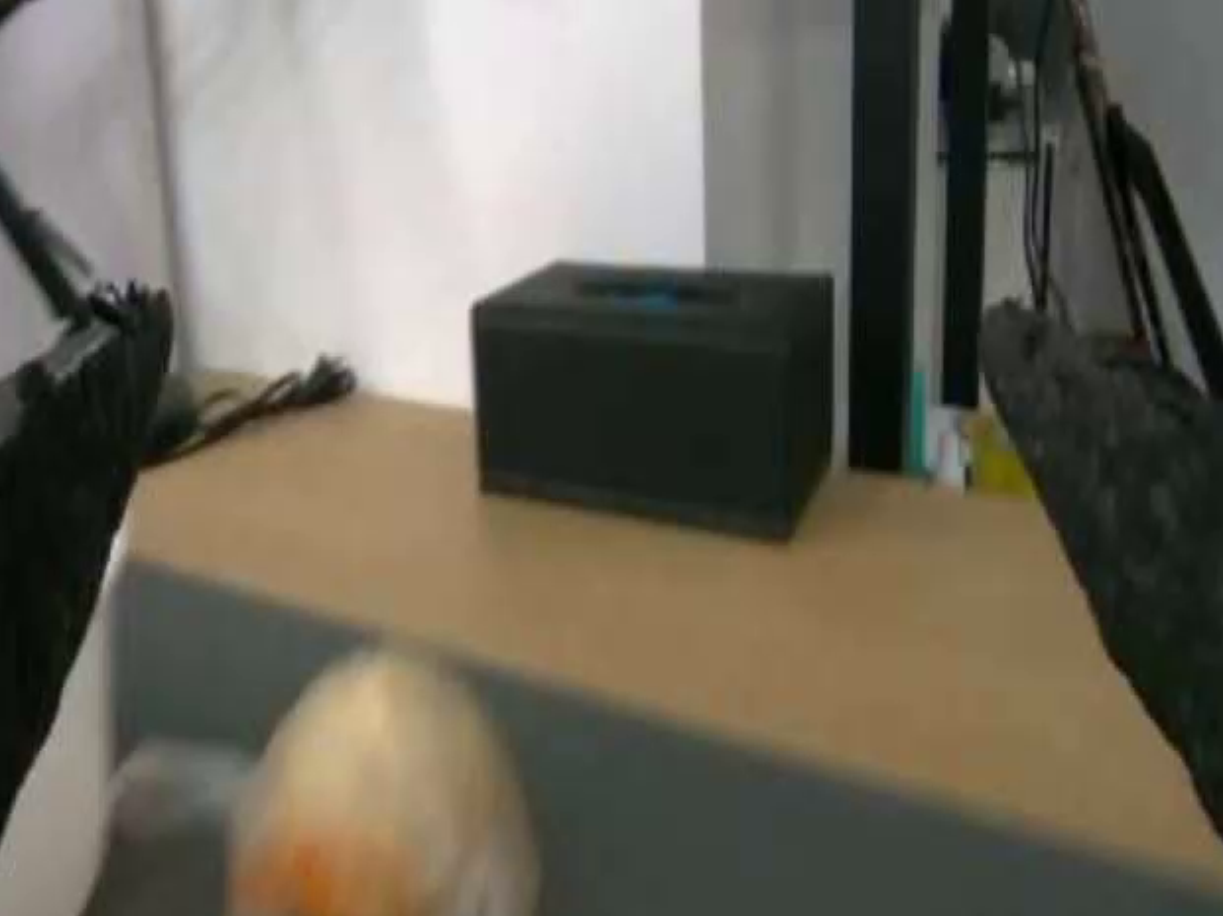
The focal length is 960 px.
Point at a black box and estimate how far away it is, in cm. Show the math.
Location: (648, 391)
Edge pixels: (476, 391), (832, 407)
Apparent size = sqrt((832 - 476)^2 + (407 - 391)^2) = 356 px
True size: about 22.1 cm
Distance = focal length * true size / apparent size = 960 * 22.1 / 356 = 59.6 cm
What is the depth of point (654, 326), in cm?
55.4
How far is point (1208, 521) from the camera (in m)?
0.085
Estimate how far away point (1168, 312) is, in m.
2.178
